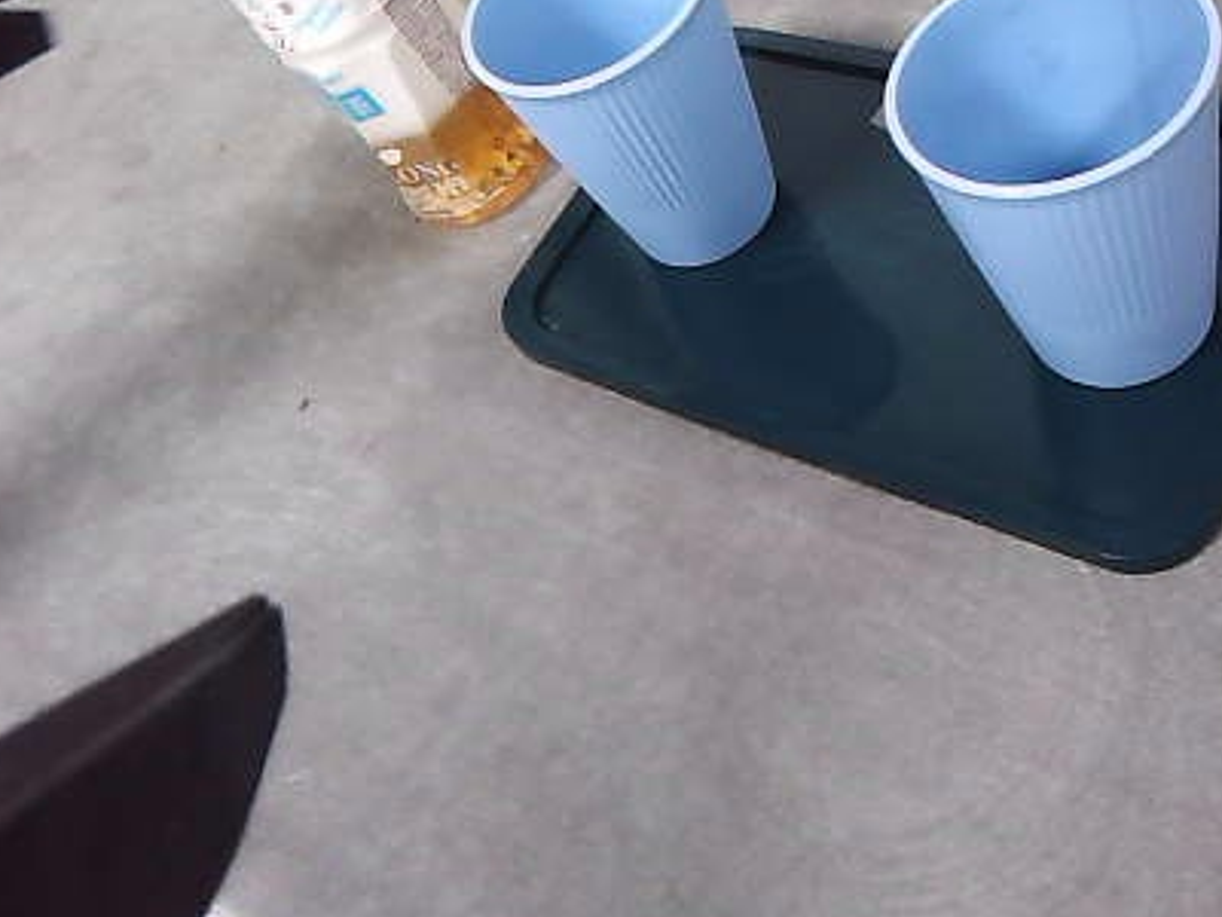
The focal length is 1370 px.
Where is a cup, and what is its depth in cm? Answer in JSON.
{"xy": [1049, 102], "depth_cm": 39.5}
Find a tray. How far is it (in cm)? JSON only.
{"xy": [850, 346], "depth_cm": 44.6}
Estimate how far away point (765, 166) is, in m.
0.483
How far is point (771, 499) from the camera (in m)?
0.427
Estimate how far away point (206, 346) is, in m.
0.559
